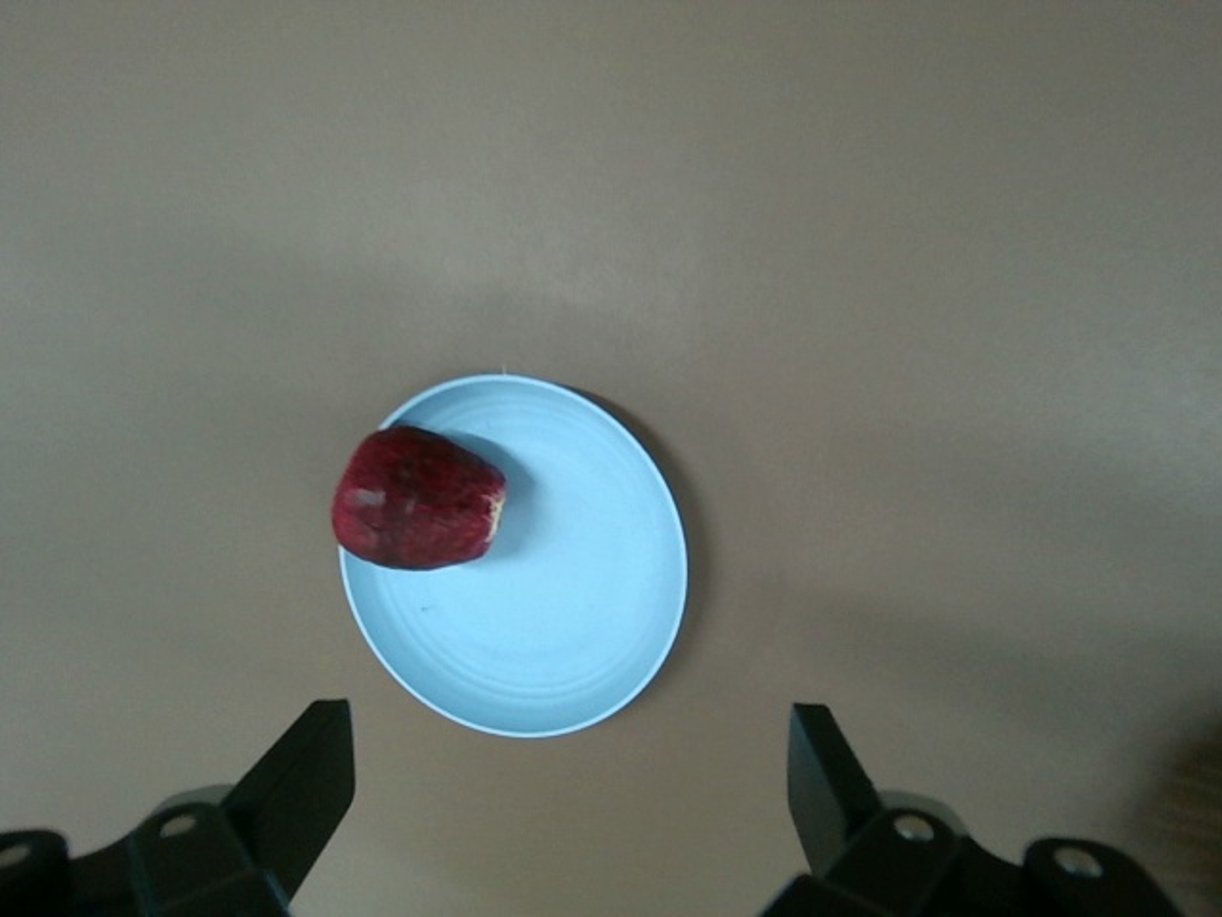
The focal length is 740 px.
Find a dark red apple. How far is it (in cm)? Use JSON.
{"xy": [422, 501], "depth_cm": 36.3}
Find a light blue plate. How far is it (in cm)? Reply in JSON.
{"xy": [611, 652], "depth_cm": 40.3}
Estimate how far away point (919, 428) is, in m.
0.36
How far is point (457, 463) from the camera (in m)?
0.38
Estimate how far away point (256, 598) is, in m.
0.47
